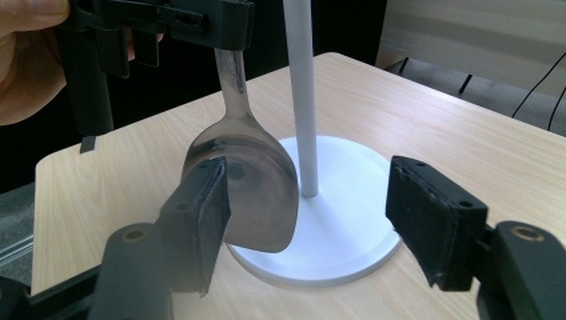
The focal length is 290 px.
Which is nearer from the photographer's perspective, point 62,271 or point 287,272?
point 287,272

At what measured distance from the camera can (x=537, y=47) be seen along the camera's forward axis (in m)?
1.130

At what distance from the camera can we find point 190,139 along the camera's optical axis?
0.453 metres

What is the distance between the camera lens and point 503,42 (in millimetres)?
1207

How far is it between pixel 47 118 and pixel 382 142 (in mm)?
1252

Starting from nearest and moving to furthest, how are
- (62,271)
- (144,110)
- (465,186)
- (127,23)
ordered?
(127,23)
(62,271)
(465,186)
(144,110)

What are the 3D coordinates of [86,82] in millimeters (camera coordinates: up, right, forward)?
(52, -132, 193)

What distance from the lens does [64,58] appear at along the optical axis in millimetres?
185

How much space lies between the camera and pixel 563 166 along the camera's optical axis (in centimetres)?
33.4

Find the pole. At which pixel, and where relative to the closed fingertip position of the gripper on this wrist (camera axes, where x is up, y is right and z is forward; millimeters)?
[301, 100], offset (56, 7, 130)

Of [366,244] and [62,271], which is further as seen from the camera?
[62,271]

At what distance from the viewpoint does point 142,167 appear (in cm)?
41.1

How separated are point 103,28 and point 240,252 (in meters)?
0.209

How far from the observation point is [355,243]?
26.8cm

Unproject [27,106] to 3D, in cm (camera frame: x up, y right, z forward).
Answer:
(3.5, -16.5, 18.6)

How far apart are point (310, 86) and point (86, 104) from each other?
16.4 centimetres

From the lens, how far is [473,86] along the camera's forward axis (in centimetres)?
160.3

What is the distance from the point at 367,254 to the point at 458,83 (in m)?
1.741
